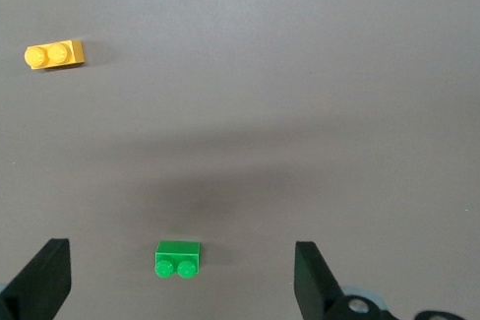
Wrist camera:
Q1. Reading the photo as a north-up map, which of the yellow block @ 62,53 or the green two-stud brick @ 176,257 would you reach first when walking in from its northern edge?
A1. the yellow block

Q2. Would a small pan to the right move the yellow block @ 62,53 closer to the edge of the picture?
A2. yes

